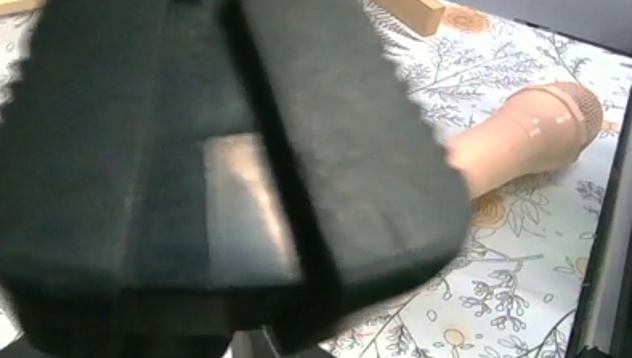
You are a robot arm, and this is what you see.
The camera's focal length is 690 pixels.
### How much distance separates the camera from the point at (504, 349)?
~32.5 cm.

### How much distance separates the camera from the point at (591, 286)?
~36.6 cm.

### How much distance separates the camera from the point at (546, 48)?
~54.8 cm.

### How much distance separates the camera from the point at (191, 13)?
~6.1 cm.

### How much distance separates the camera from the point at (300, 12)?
~6.3 cm.

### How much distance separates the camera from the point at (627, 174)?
~43.9 cm.

